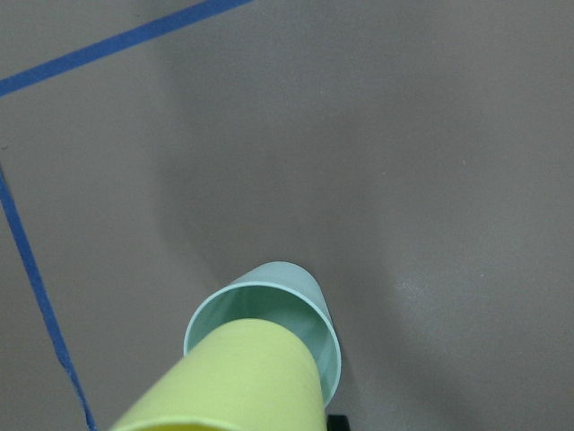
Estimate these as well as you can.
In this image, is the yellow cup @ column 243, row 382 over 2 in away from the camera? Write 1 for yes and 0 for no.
1
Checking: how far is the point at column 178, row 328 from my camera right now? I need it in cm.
About 29.8 cm
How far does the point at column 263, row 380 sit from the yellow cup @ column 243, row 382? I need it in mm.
About 7 mm
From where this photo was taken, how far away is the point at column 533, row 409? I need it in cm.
About 27.9 cm
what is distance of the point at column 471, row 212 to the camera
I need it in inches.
About 10.5 in
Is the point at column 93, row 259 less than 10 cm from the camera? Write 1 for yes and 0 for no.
0
